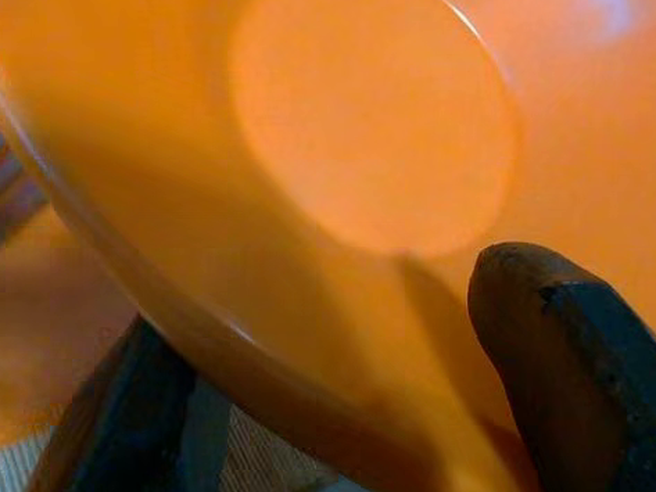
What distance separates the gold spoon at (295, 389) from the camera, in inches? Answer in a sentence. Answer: I can't answer that: there isn't a gold spoon in the photo.
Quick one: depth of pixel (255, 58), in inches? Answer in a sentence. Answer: I'd say 5.1 inches.
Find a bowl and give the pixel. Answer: (370, 103)
